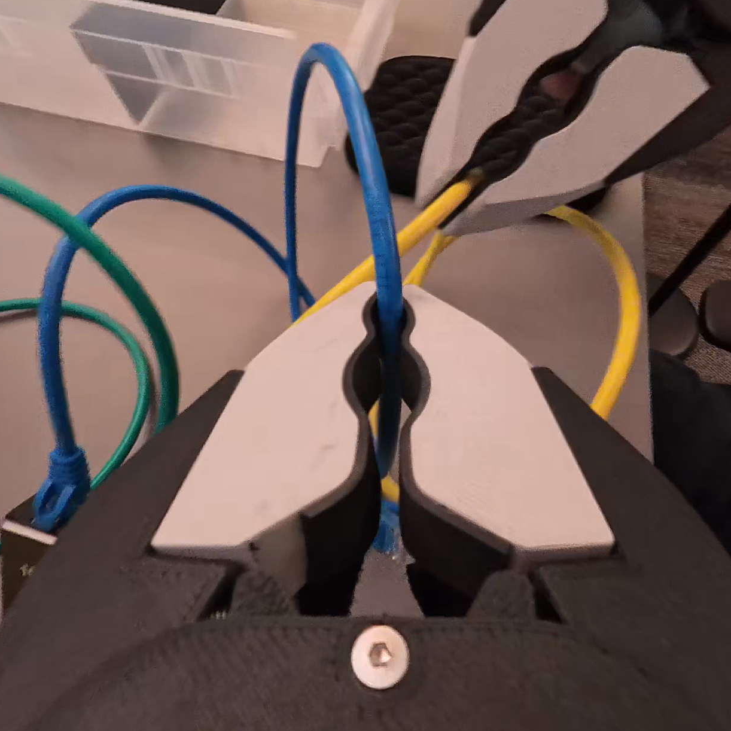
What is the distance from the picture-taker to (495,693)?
50 millimetres

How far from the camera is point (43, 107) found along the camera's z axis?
34.1 centimetres

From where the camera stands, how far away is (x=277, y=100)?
0.879 feet

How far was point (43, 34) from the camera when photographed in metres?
0.271

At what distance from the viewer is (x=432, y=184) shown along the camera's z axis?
159 mm

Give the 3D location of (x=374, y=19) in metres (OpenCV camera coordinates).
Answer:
(0.008, -0.237, 0.304)

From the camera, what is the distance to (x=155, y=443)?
0.274 ft

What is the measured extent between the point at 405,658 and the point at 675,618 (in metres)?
0.032

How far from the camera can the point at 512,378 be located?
9.2 cm

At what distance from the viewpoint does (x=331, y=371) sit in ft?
0.313

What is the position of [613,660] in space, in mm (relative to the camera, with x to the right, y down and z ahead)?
(26, 30, 51)

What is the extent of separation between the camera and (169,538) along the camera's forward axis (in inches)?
2.75

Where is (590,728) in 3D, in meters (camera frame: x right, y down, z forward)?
(0.021, 0.033, 0.047)
